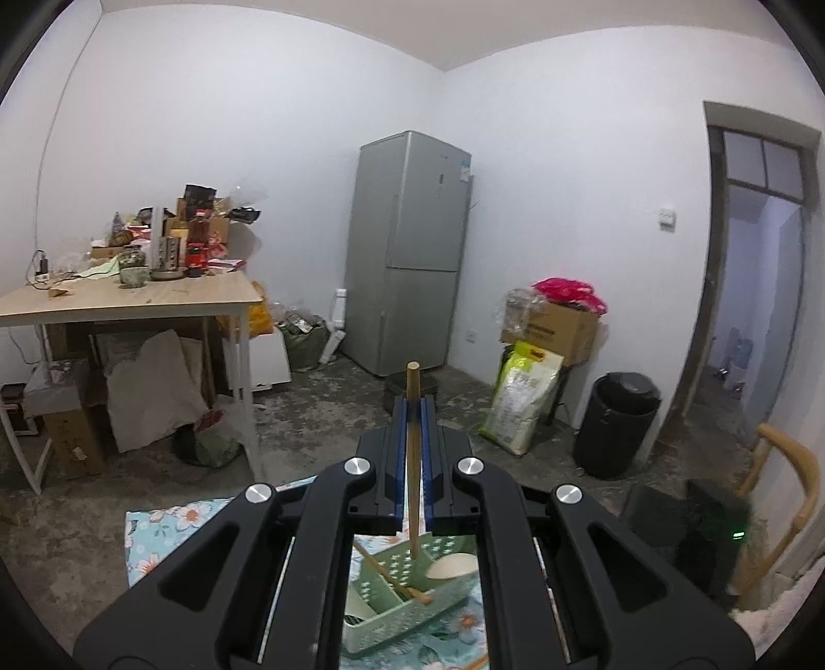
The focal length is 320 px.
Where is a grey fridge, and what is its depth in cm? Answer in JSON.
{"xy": [411, 203], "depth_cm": 184.7}
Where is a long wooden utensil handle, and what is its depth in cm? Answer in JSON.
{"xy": [425, 599], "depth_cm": 21.2}
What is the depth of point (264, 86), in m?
1.549
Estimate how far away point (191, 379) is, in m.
1.204
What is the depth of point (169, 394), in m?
1.093
